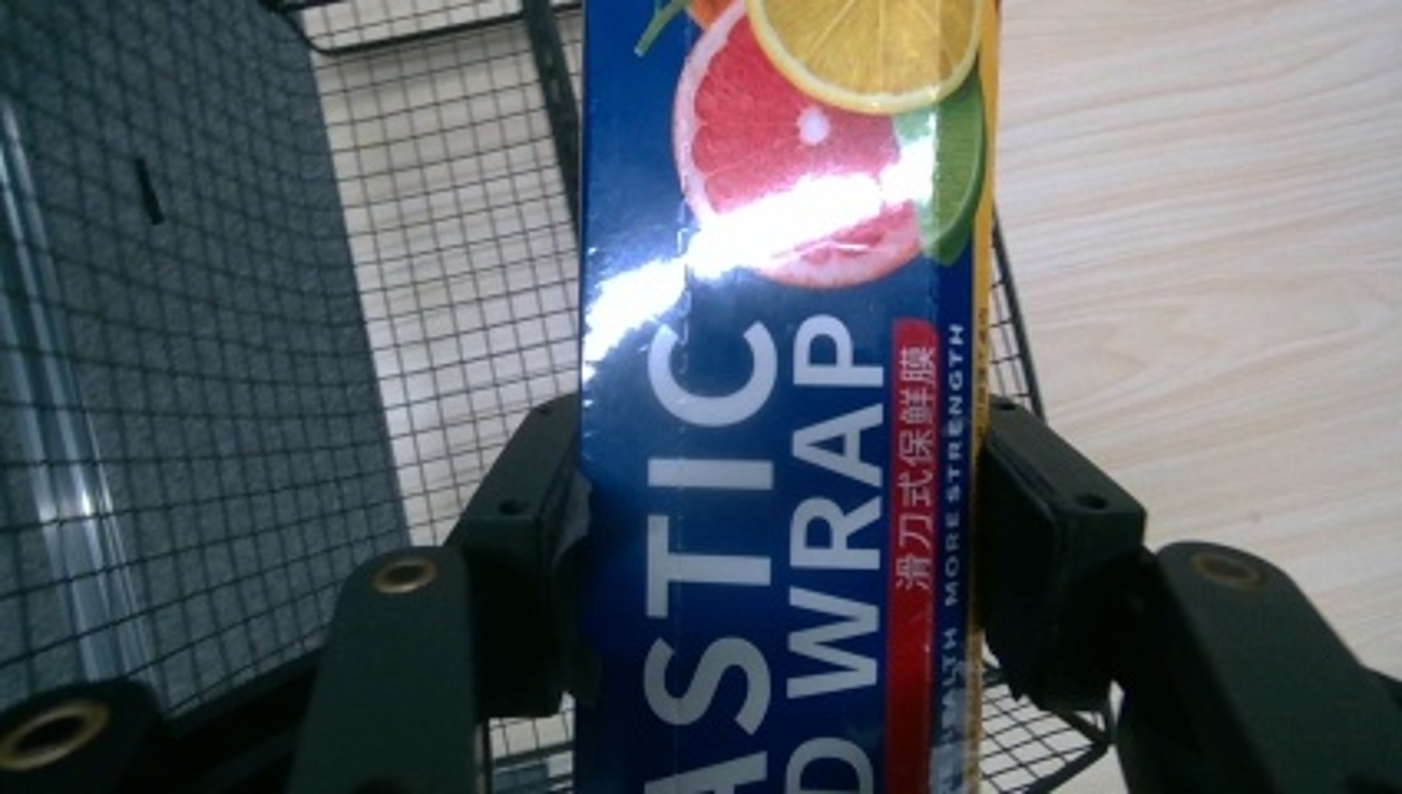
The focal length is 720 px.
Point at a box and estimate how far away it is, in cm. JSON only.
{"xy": [778, 411], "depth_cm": 8.1}
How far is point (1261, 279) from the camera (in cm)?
36.3
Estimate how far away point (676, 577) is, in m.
0.08
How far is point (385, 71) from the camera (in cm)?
35.5
